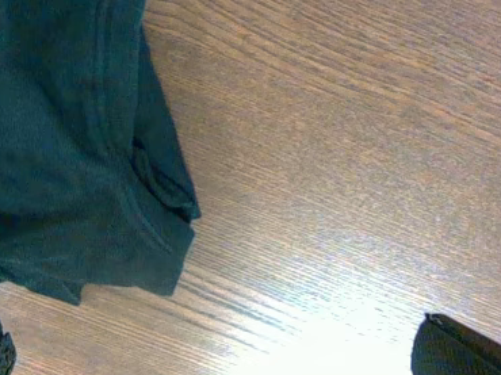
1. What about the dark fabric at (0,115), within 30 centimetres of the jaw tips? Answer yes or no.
Yes
